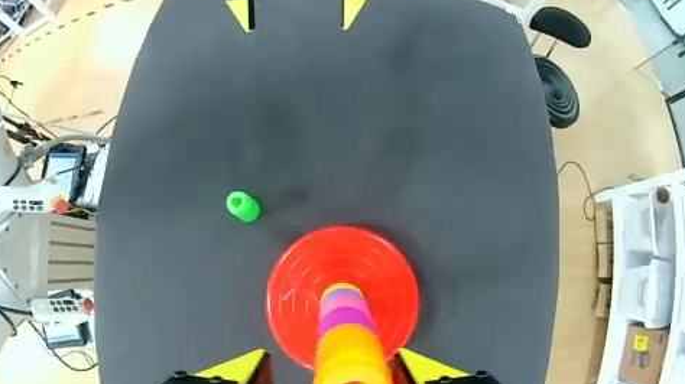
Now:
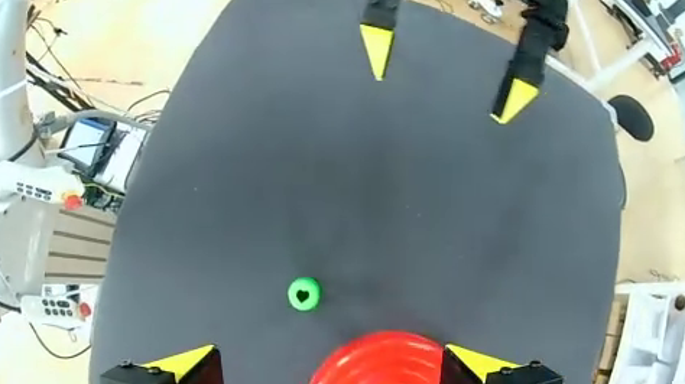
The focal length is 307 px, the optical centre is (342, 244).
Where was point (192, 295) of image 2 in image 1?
[163, 239]
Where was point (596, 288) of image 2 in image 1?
[527, 163]
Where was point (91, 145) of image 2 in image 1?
[68, 170]
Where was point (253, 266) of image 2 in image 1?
[204, 201]
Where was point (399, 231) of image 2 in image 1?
[313, 145]
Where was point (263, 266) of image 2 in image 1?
[212, 199]
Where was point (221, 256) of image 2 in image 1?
[180, 201]
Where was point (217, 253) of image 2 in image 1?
[176, 200]
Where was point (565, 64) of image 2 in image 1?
out of view
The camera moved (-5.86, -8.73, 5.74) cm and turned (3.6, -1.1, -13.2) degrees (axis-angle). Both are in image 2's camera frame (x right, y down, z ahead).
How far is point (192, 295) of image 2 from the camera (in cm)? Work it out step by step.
Same point in image 1: (163, 239)
Lens distortion: too large to triangulate
Estimated depth ≈ 28.4 cm
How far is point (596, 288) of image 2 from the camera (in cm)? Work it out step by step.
Same point in image 1: (527, 163)
Lens distortion: too large to triangulate
Estimated depth ≈ 30.3 cm
